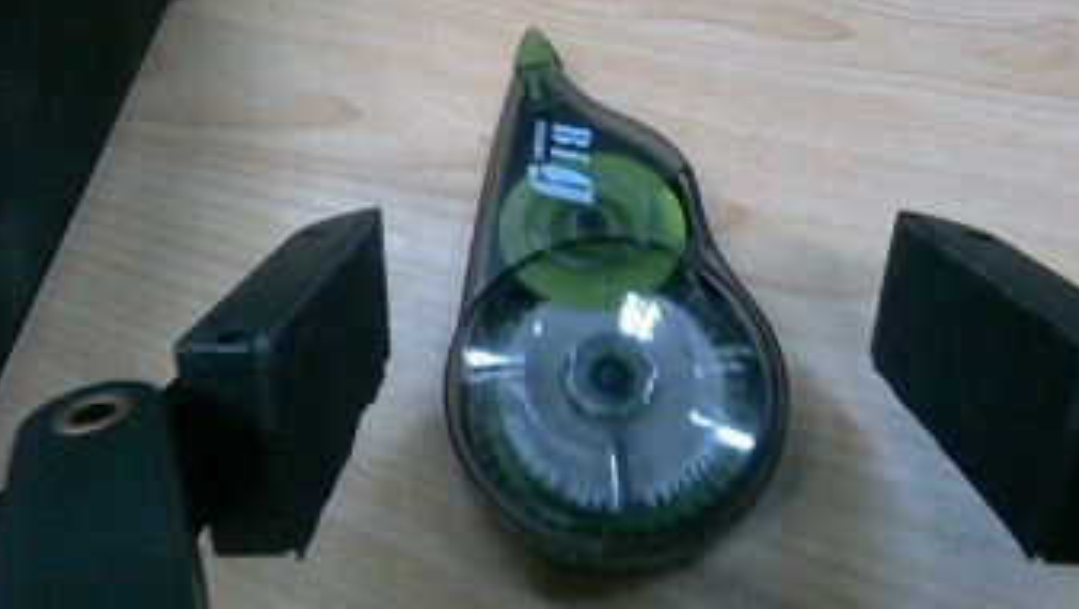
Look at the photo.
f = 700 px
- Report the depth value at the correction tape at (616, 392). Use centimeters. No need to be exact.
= 10
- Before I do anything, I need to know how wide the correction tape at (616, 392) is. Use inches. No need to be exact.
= 2
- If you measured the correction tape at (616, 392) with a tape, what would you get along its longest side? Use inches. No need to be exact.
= 3
